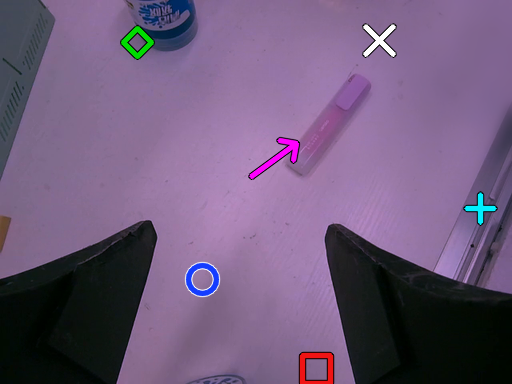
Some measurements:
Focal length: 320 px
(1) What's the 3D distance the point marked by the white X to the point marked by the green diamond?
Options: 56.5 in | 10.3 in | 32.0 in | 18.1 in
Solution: 10.3 in
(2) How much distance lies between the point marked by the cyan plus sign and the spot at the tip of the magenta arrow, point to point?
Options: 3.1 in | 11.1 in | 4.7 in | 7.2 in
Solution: 7.2 in
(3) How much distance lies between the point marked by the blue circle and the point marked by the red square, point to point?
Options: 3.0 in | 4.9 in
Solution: 4.9 in
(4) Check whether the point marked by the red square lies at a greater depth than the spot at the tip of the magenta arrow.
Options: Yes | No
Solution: No
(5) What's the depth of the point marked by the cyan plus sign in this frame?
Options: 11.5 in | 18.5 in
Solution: 11.5 in
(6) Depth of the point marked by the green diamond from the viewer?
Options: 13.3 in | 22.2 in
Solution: 13.3 in
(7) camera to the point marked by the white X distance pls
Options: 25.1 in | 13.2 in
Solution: 13.2 in
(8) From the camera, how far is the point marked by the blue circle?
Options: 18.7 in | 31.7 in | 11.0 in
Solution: 11.0 in
